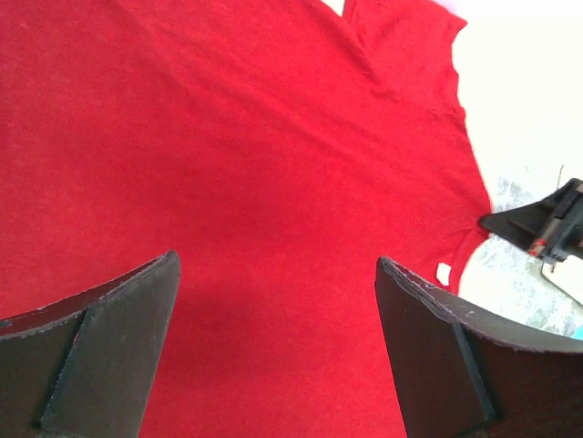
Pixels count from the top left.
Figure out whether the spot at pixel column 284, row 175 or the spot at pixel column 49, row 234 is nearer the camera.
the spot at pixel column 49, row 234

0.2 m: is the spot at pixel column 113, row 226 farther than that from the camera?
yes

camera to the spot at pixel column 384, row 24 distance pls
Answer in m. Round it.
0.44 m

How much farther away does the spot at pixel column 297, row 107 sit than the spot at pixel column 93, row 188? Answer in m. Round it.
0.09 m

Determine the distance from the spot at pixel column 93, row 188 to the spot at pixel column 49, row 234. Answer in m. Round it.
0.05 m

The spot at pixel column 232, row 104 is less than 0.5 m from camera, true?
yes

